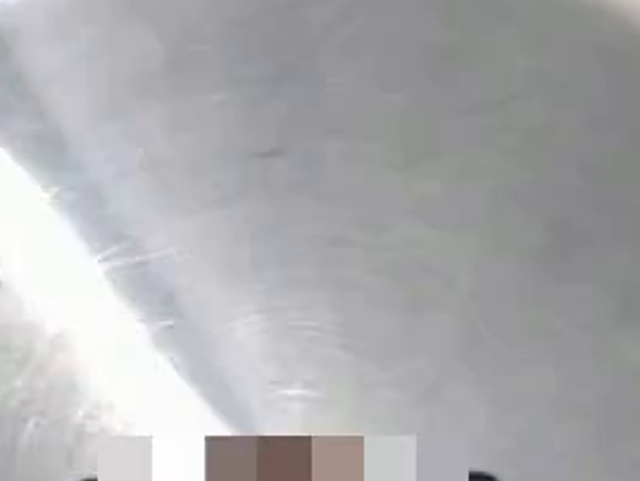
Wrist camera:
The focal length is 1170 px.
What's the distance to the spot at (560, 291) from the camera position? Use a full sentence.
The camera sees the spot at (560, 291) at a depth of 0.207 metres.

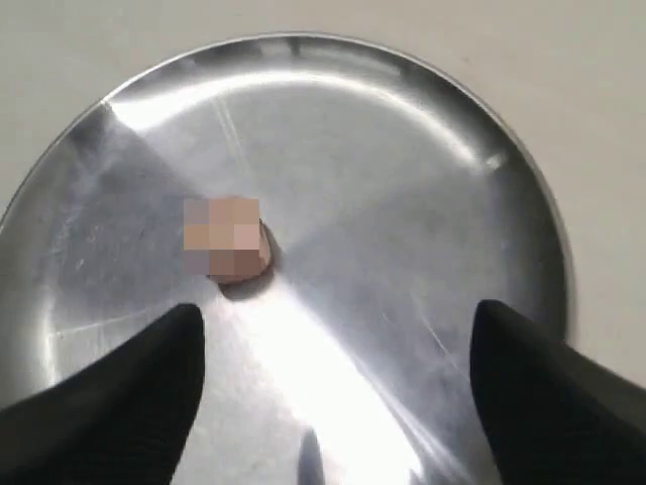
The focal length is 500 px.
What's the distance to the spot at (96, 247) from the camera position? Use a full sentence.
The camera sees the spot at (96, 247) at a depth of 0.248 metres.

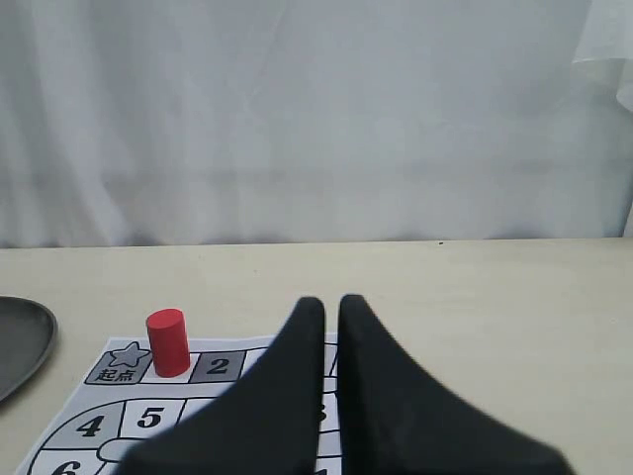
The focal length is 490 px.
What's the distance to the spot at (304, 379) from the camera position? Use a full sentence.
The camera sees the spot at (304, 379) at a depth of 0.078 metres.

